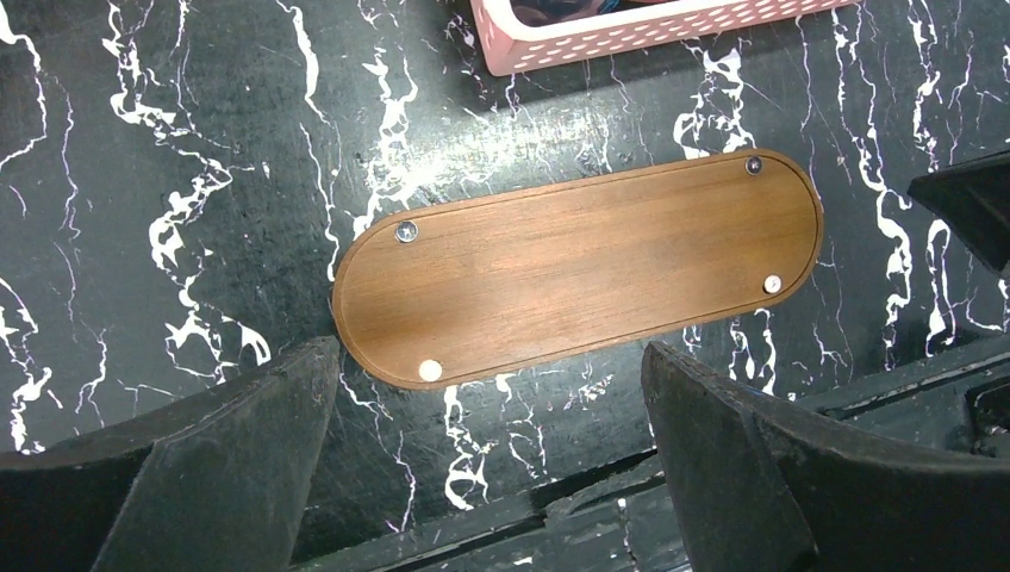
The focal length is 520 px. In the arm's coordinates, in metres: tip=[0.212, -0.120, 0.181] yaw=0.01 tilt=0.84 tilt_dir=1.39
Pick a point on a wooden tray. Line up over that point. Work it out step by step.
Wooden tray: at (555, 271)
Spot straight below the gripper: (438, 308)
Offset right in the image ≈ 0.067 m
Offset up in the image ≈ 0.020 m
Image right, in the arm's axes = (cos(yaw), sin(yaw)) = (cos(0.01), sin(0.01)) = (1.000, 0.010)
Image up, in the arm's axes = (-sin(yaw), cos(yaw)) = (-0.010, 1.000)
Move = offset right * image right + offset up * image up = 0.067 * (1.000, 0.010) + 0.020 * (-0.010, 1.000) = (0.067, 0.021) m
New position = tip + move = (0.212, -0.120) + (0.067, 0.021) = (0.279, -0.099) m
Length of the move = sqrt(0.067^2 + 0.021^2) = 0.070 m
Lined up before moving (within 0.02 m)? 0.070 >= 0.02, so no
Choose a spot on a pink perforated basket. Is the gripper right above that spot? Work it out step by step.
Pink perforated basket: at (524, 48)
Spot straight below the gripper: (438, 308)
Offset right in the image ≈ 0.037 m
Offset up in the image ≈ 0.131 m
Image right, in the arm's axes = (cos(yaw), sin(yaw)) = (cos(0.01), sin(0.01)) = (1.000, 0.010)
Image up, in the arm's axes = (-sin(yaw), cos(yaw)) = (-0.010, 1.000)
Move = offset right * image right + offset up * image up = 0.037 * (1.000, 0.010) + 0.131 * (-0.010, 1.000) = (0.036, 0.131) m
New position = tip + move = (0.212, -0.120) + (0.036, 0.131) = (0.248, 0.011) m
Length of the move = sqrt(0.036^2 + 0.131^2) = 0.136 m
Lined up (within 0.02 m)? 0.136 >= 0.02, so no
